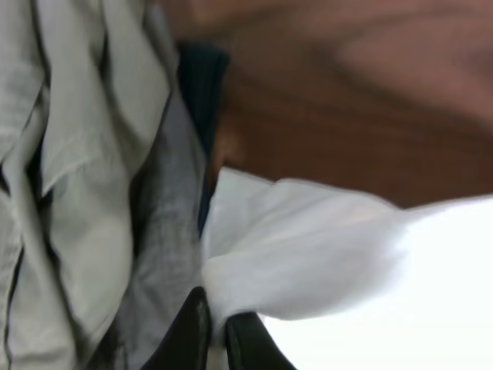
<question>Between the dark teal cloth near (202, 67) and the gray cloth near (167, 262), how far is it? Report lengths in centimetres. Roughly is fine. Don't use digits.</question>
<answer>twelve centimetres</answer>
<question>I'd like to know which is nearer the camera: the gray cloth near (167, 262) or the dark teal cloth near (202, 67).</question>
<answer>the gray cloth</answer>
